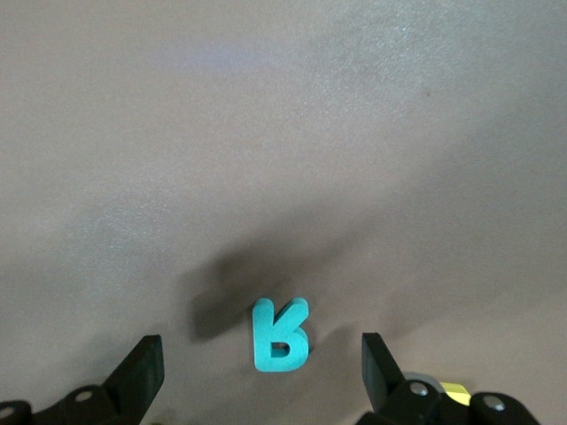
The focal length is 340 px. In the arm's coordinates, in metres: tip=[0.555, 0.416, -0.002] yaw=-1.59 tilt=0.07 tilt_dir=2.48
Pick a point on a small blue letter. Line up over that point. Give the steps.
Small blue letter: pixel (278, 331)
Where the gripper would land: (262, 338)
Gap right in the picture ≈ 0.008 m
Gap up in the picture ≈ 0.005 m
Picture right, in the arm's axes = (cos(yaw), sin(yaw)) = (cos(-1.59), sin(-1.59)) = (-0.019, -1.000)
Picture up, in the arm's axes = (-sin(yaw), cos(yaw)) = (1.000, -0.019)
Move = gap right × picture right + gap up × picture up = 0.008 × (-0.019, -1.000) + 0.005 × (1.000, -0.019) = (0.005, -0.008) m
Target = tip + move = (0.555, 0.416) + (0.005, -0.008) = (0.560, 0.408) m
Distance to move = √(0.005² + (-0.008)²) = 0.009 m
Lined up to begin with (within 0.02 m)? 0.009 < 0.02, so yes
